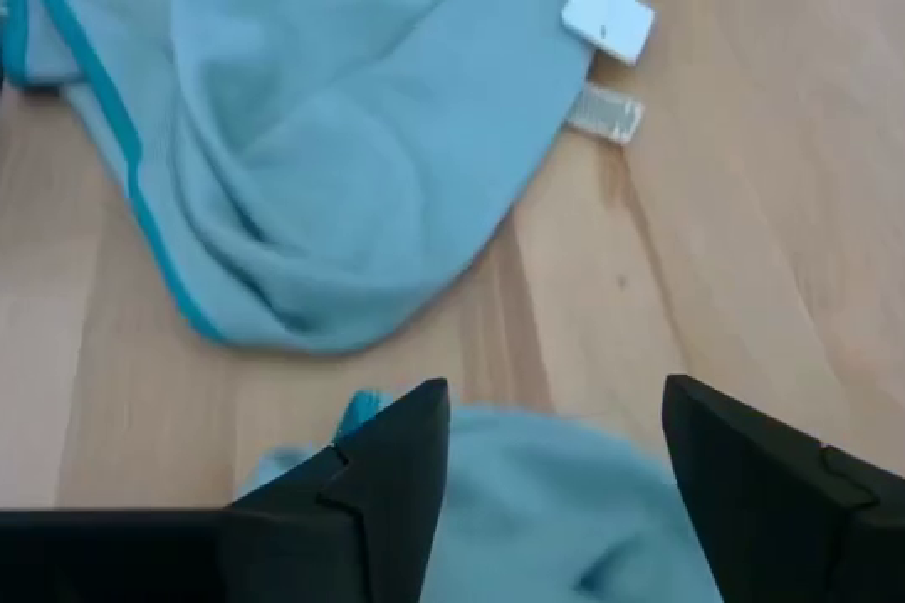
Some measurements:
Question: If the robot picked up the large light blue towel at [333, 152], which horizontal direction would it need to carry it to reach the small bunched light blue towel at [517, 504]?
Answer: Right

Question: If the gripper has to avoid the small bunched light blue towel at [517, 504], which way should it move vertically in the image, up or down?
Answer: Up

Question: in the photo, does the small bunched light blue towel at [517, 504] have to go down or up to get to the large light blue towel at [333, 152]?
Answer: Up

